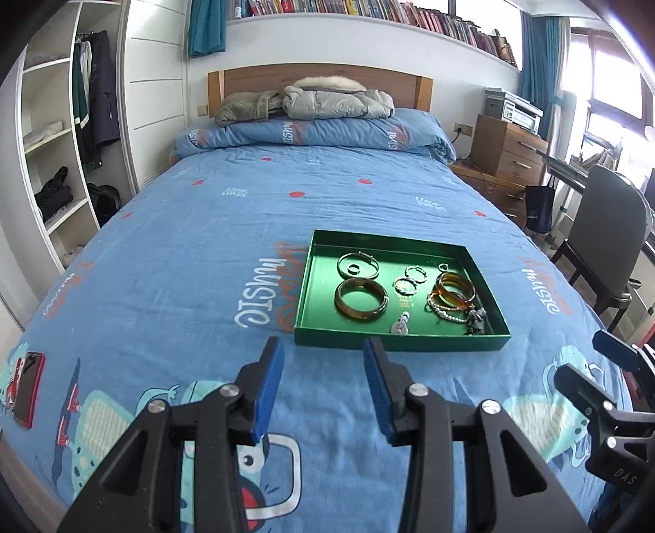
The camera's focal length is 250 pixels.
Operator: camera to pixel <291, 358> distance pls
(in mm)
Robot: 288 millimeters
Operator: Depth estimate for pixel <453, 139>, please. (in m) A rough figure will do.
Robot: 1.58 meters
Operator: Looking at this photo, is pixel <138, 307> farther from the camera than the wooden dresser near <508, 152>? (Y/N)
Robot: N
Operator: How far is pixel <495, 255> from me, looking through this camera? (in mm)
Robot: 490 millimeters
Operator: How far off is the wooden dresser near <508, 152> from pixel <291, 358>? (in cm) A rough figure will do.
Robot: 190 centimeters
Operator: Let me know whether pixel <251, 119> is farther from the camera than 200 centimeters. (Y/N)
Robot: N
